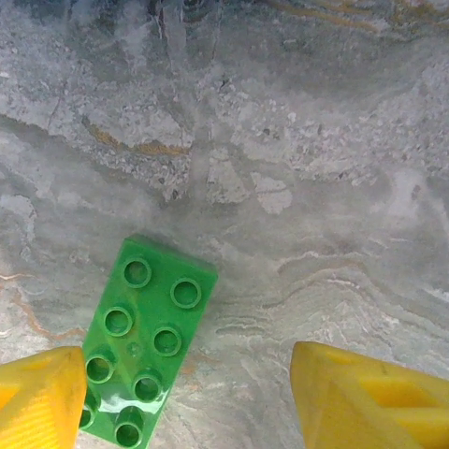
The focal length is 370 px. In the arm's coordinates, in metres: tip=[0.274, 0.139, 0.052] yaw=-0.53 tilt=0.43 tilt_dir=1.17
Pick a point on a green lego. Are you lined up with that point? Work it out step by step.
Green lego: at (159, 289)
Where the gripper would land: (192, 334)
Error right in the image ≈ -0.010 m
Error up in the image ≈ 0.015 m
Image right, in the arm's axes = (cos(yaw), sin(yaw)) = (cos(-0.53), sin(-0.53)) = (0.863, -0.506)
Image up, in the arm's axes = (-sin(yaw), cos(yaw)) = (0.506, 0.863)
Move = error right · image right + error up · image up = -0.010 · (0.863, -0.506) + 0.015 · (0.506, 0.863) = (-0.001, 0.018) m
Target = tip + move = (0.274, 0.139) + (-0.001, 0.018) = (0.273, 0.157) m
Distance to move = √((-0.001)² + 0.018²) = 0.018 m
Lined up (within 0.02 m)? 0.018 < 0.02, so yes
